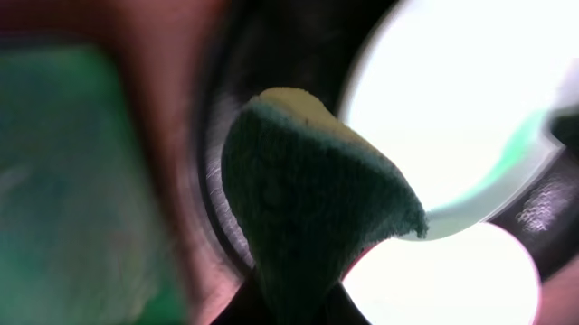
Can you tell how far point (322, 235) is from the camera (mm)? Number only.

69

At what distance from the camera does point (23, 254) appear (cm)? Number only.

21.4

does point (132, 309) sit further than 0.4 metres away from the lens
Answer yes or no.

no

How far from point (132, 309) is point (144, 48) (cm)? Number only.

21.4

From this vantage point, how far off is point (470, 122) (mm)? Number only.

209

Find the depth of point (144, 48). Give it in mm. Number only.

170

